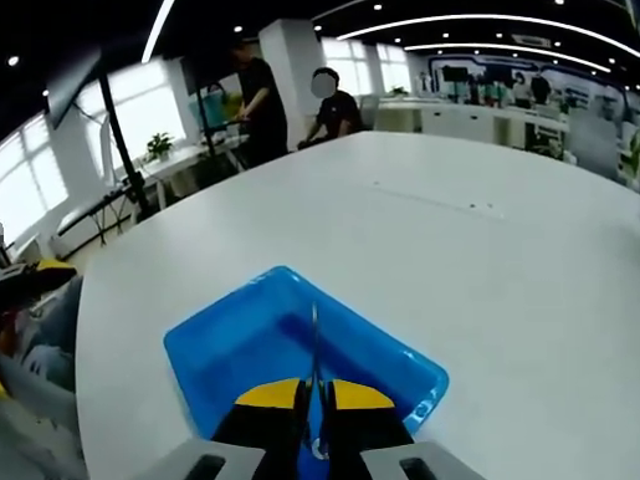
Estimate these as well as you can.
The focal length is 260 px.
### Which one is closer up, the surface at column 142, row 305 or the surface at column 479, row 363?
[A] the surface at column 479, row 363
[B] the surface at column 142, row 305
[A] the surface at column 479, row 363

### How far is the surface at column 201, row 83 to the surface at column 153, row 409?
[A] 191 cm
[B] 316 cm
[A] 191 cm

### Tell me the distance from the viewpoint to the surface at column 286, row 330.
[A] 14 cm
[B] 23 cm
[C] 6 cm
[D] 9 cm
[B] 23 cm

